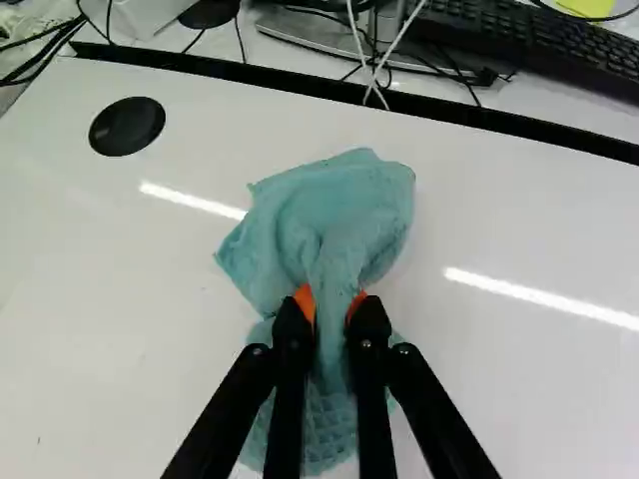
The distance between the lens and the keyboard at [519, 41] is 26.7 cm.
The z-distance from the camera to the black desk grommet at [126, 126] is 27.1 cm.
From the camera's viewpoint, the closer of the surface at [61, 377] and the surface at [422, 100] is the surface at [61, 377].
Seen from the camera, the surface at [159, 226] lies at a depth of 23.1 cm.
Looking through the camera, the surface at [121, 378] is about 18.7 cm away.
